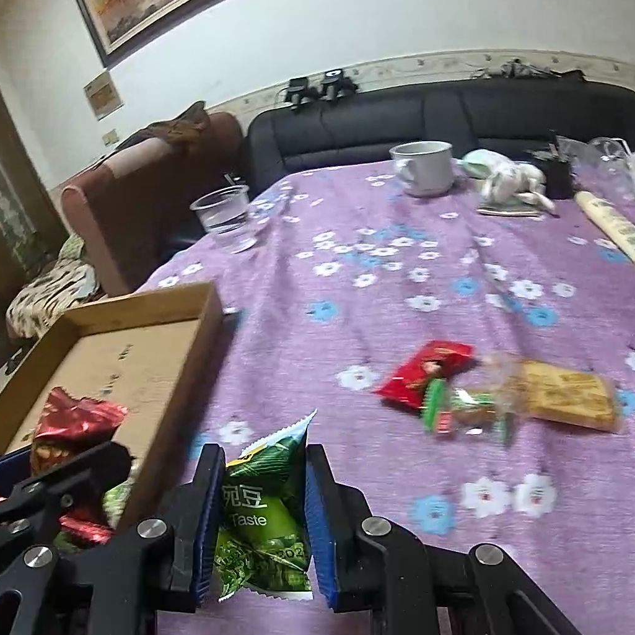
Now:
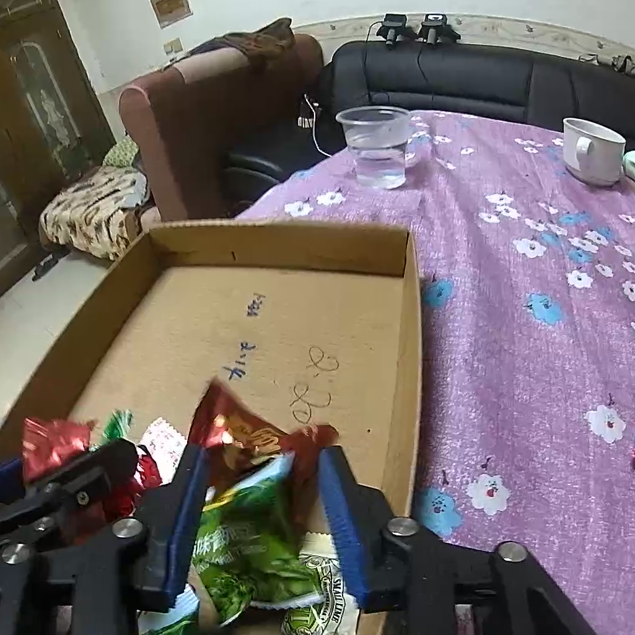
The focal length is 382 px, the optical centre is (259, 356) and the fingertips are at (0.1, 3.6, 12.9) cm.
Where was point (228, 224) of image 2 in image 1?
[109, 302]
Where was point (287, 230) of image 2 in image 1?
[143, 300]
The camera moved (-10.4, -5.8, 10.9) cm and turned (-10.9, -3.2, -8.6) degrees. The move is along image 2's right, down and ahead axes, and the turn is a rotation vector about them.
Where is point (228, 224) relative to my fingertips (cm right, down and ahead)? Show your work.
Same point in image 1: (109, 302)
Lens distortion: too large to triangulate
Depth ≈ 26.5 cm
Right of the camera ≈ -2.3 cm
Down from the camera ≈ -9.6 cm
From the fingertips = (right, down, depth) - fingertips = (-2.3, -9.6, 26.5) - (0.1, 3.6, 12.9) = (-2.4, -13.2, 13.6) cm
Between the fingers? no
